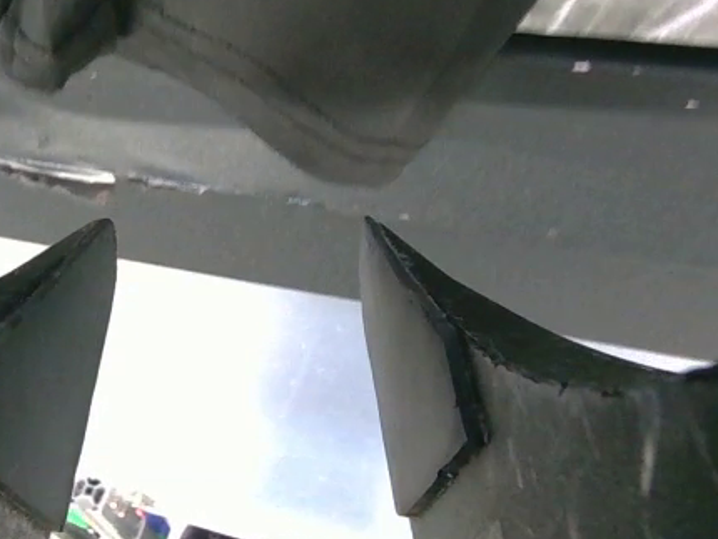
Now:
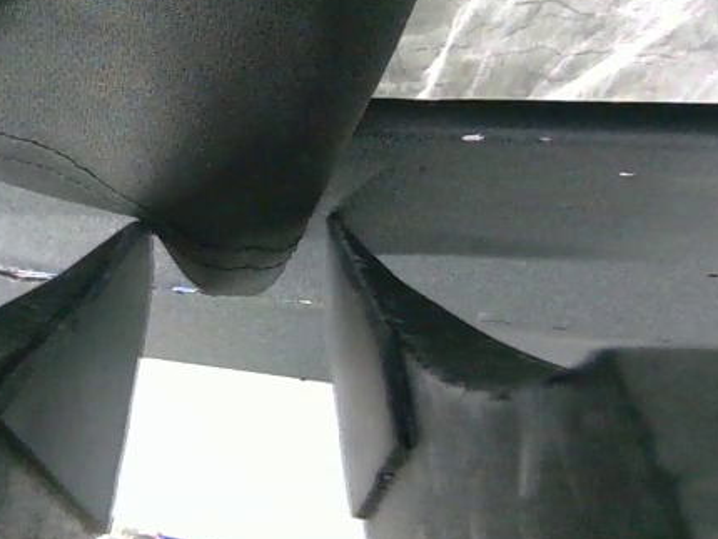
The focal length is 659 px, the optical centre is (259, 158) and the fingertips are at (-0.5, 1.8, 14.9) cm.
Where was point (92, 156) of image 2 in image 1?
[275, 59]
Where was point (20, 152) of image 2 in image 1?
[212, 52]
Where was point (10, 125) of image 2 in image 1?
[214, 28]
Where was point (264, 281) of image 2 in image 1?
[392, 174]
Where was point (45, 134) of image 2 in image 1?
[241, 37]
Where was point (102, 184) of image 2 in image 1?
[273, 86]
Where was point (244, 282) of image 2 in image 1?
[378, 175]
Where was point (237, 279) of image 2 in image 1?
[374, 172]
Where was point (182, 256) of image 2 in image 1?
[330, 150]
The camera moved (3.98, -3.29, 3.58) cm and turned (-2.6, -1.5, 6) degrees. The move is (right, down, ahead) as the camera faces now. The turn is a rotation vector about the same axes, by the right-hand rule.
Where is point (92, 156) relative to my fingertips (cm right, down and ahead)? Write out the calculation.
Same point in image 1: (275, 59)
Lens distortion: small
Corrected for the turn = (275, 59) rotated by (2.6, 1.5, -6) degrees = (280, 26)
Shift in x = 280 - 92 = 188 px
Pixels from centre = 280 - 259 = 21 px
Depth = (focal length · move right - pixels from centre · move ahead) / shift = (659 · 3.98 - 21 · 3.58) / 188 = (2622.82 - 75.18) / 188 = 2547.64 / 188 = 13.6 cm
Right of the camera = (x - centre x) · depth / focal length = (92 - 259) · 13.6 / 659 = -3.4 cm
Down from the camera = (y - centre y) · depth / focal length = (156 - 158) · 13.6 / 659 = 0.0 cm
From the fingertips = (right, down, depth) - fingertips = (-3.4, 0.0, 13.6) - (-0.5, 1.8, 14.9) = (-2.9, -1.8, -1.3) cm
If I closed now, would that point be between the fingertips? no
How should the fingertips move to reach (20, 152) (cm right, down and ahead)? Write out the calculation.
Same point in image 1: (212, 52)
Lens distortion: small
Corrected for the turn = (212, 52) rotated by (2.6, 1.5, -6) degrees = (217, 26)
Shift in x = 217 - 20 = 197 px
Pixels from centre = 217 - 259 = -42 px
Depth = (focal length · move right - pixels from centre · move ahead) / shift = (659 · 3.98 - (-42) · 3.58) / 197 = (2622.82 - (-150.36)) / 197 = 2773.18 / 197 = 14.1 cm
Right of the camera = (x - centre x) · depth / focal length = (20 - 259) · 14.1 / 659 = -5.1 cm
Down from the camera = (y - centre y) · depth / focal length = (152 - 158) · 14.1 / 659 = -0.1 cm
From the fingertips = (right, down, depth) - fingertips = (-5.1, -0.1, 14.1) - (-0.5, 1.8, 14.9) = (-4.6, -1.9, -0.8) cm
If I closed now, would that point be between the fingertips? no
